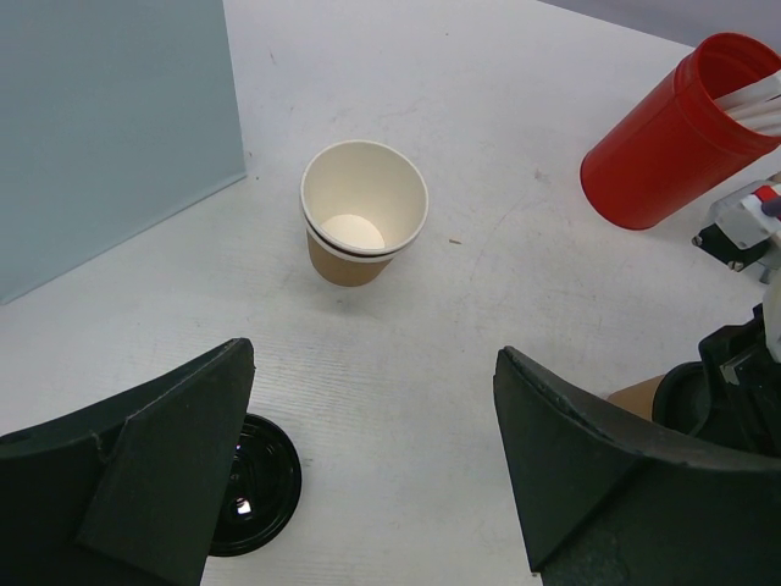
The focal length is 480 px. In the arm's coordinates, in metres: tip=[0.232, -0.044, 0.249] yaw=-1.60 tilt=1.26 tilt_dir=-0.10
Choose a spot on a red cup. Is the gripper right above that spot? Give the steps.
Red cup: at (676, 145)
Where the gripper would land: (315, 429)
Error right in the image ≈ 0.274 m
Error up in the image ≈ 0.226 m
Image right, in the arm's axes = (cos(yaw), sin(yaw)) = (cos(-1.60), sin(-1.60)) = (-0.029, -1.000)
Image up, in the arm's axes = (-sin(yaw), cos(yaw)) = (1.000, -0.029)
Move = error right × image right + error up × image up = 0.274 × (-0.029, -1.000) + 0.226 × (1.000, -0.029) = (0.218, -0.281) m
Goal = tip + move = (0.232, -0.044) + (0.218, -0.281) = (0.450, -0.325) m
Length of the move = √(0.218² + (-0.281)²) = 0.356 m
Lined up (within 0.02 m)? 0.356 ≥ 0.02, so no
